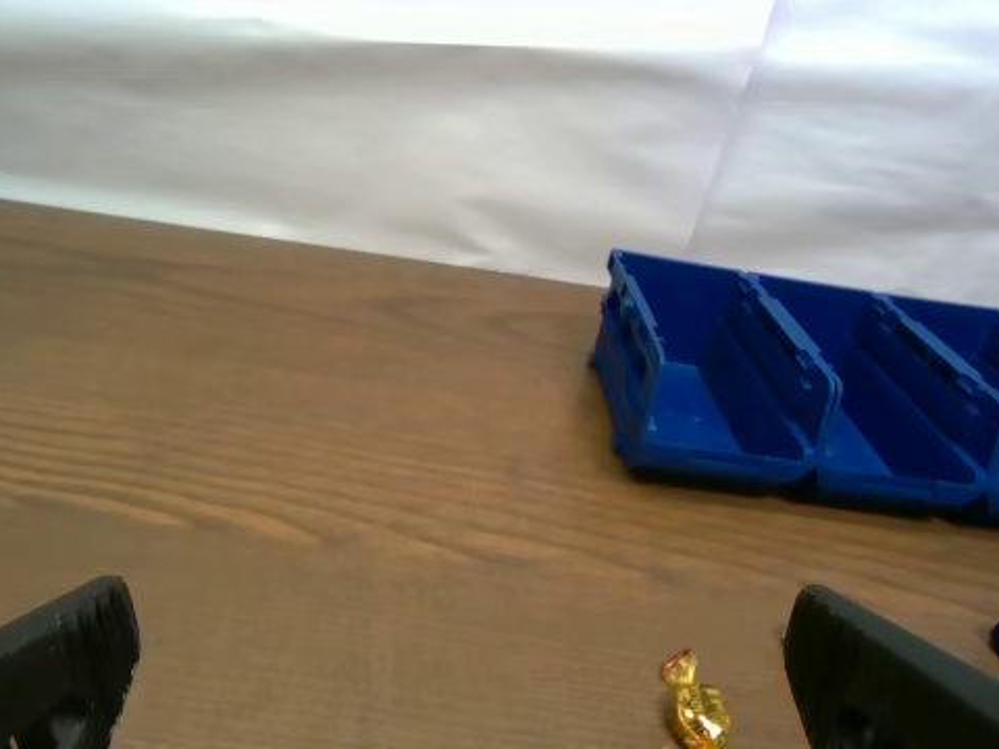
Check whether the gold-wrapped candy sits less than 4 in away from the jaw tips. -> no
